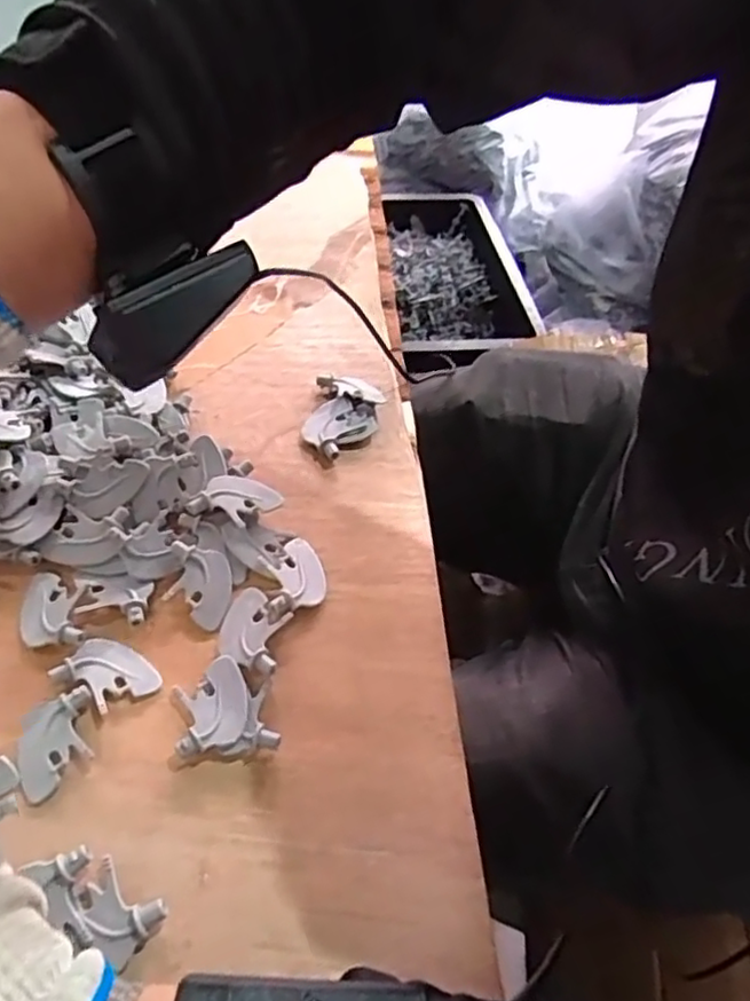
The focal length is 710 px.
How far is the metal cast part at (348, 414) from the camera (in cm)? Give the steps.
Opposite edges: (356, 378), (329, 463)
True span ≈ 5.7 cm
Span in pixels = sqrt((356 - 329)^2 + (463 - 378)^2) = 89 px
Distance from the camera = focal length * true span / span in pixels = 710 * 5.7 / 89 = 45.5 cm
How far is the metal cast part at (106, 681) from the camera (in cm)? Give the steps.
Opposite edges: (82, 642), (153, 694)
True span ≈ 4.1 cm
Span in pixels = sqrt((153 - 82)^2 + (694 - 642)^2) = 88 px
Distance from the camera = focal length * true span / span in pixels = 710 * 4.1 / 88 = 33.1 cm
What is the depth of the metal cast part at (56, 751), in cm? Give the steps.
Opposite edges: (92, 698), (18, 773)
True span ≈ 4.7 cm
Span in pixels = sqrt((92 - 18)^2 + (773 - 698)^2) = 105 px
Distance from the camera = focal length * true span / span in pixels = 710 * 4.7 / 105 = 31.8 cm
